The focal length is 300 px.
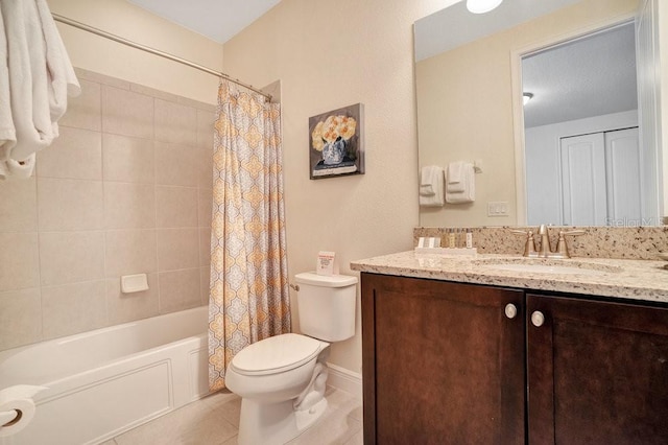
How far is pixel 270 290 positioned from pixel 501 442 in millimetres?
1640

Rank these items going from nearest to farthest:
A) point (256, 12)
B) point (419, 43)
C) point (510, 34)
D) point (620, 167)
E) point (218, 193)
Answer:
point (620, 167), point (510, 34), point (419, 43), point (218, 193), point (256, 12)

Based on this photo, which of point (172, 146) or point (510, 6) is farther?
point (172, 146)

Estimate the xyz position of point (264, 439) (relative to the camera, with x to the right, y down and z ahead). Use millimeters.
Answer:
(-324, 1011, 1408)

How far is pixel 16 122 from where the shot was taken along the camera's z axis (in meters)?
0.93

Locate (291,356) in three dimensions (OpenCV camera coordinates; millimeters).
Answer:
(-203, 643, 1446)

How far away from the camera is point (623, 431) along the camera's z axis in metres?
0.67

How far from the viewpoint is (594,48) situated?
3.66 ft

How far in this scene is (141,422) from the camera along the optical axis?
5.23 ft

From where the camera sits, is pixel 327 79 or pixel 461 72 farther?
pixel 327 79

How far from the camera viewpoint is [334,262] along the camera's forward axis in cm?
189

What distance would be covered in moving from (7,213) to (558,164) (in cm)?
273

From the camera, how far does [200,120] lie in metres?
2.51

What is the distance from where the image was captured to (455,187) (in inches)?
56.7

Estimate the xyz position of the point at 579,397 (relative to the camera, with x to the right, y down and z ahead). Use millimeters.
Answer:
(578, 411, 710)

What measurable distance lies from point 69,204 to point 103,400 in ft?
3.84

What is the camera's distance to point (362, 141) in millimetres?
1768

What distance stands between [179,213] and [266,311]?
3.41ft

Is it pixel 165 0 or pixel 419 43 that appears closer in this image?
pixel 419 43

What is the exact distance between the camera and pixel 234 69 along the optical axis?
8.63 feet

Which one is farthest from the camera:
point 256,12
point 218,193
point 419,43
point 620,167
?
point 256,12

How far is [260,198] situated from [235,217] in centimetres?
26

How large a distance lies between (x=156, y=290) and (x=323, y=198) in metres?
1.41
